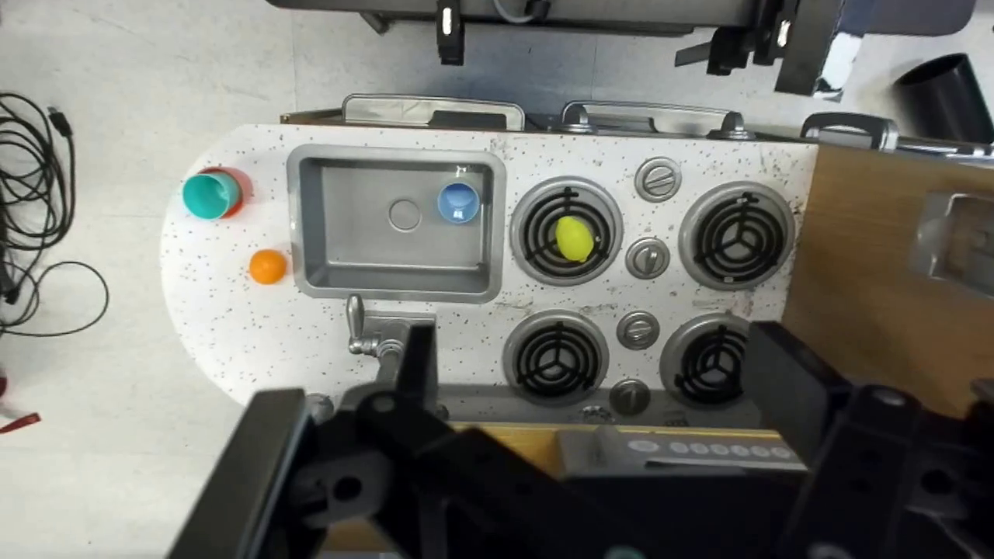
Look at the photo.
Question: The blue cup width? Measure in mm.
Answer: 49 millimetres

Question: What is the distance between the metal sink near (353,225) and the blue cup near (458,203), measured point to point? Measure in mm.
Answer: 158 millimetres

